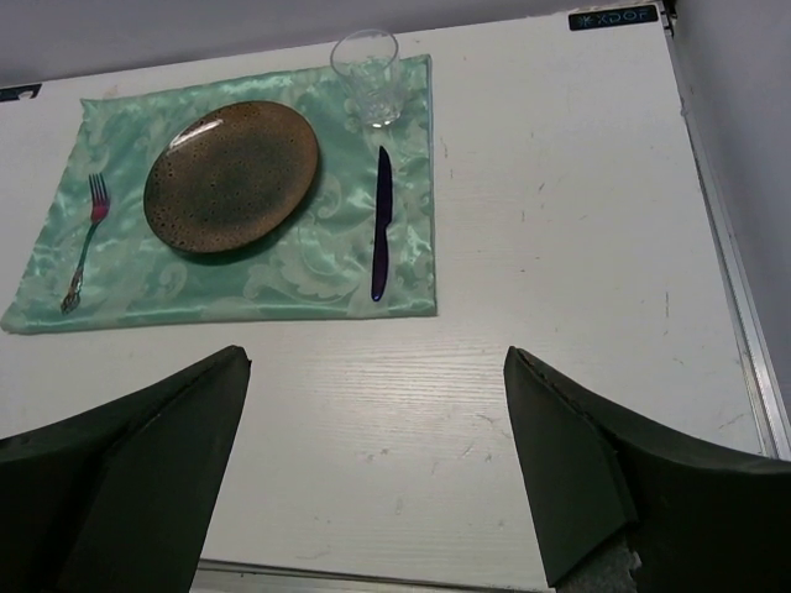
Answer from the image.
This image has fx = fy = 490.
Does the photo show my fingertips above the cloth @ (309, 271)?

No.

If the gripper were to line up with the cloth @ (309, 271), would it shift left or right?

Left.

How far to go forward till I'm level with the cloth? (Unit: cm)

30.2 cm.

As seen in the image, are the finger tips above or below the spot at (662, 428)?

Above.

